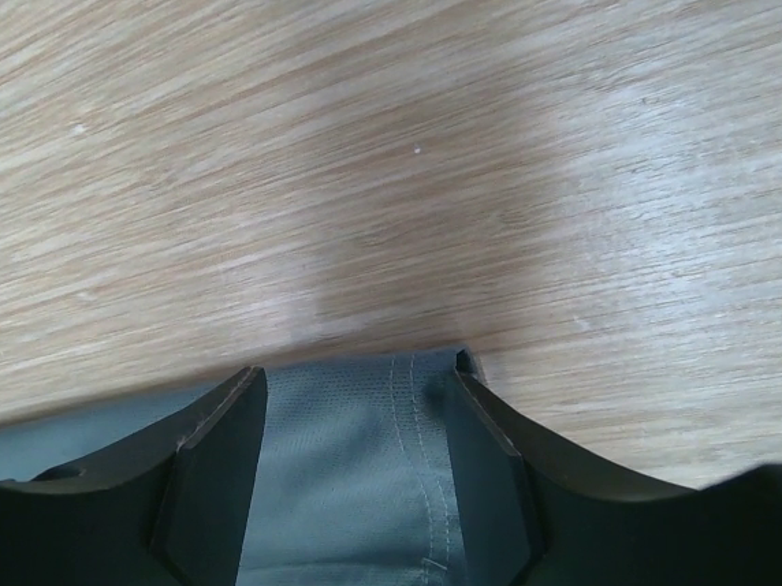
How far does the cloth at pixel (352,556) sit from the gripper fingertips? (Unit: centimeters)
Answer:
8.7 cm
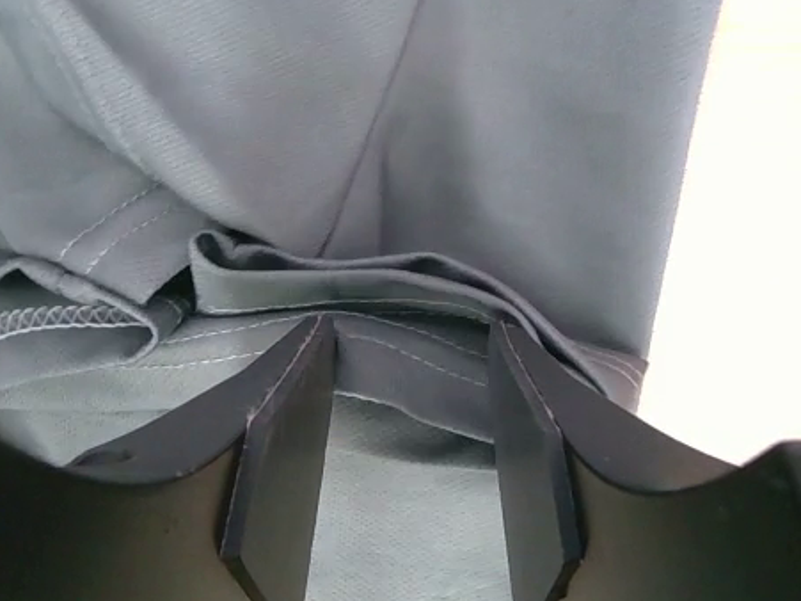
How far does the cloth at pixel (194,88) sit from the gripper fingertips? (Unit: centimeters)
Answer:
7.3 cm
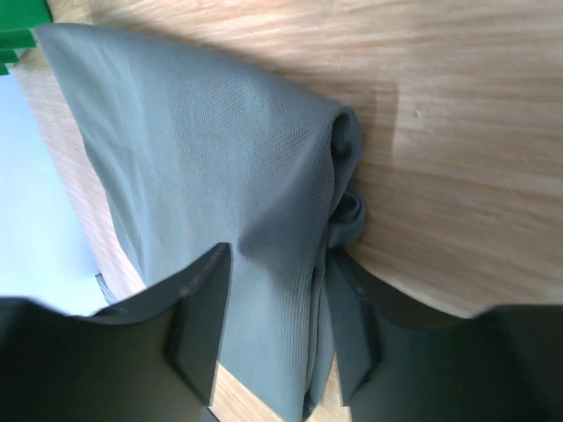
How far does the cloth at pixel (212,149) sit from the gripper fingertips? (Unit: centimeters)
Answer:
5.6 cm
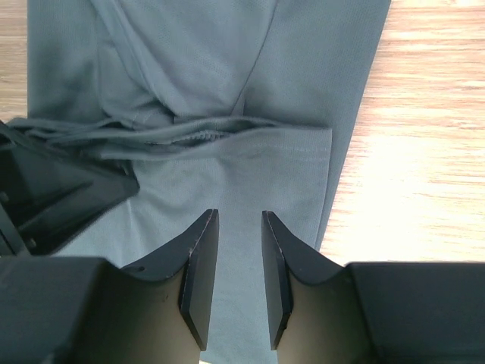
How far does the cloth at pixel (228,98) sit from the gripper fingertips? (Unit: centimeters)
Answer:
8.0 cm
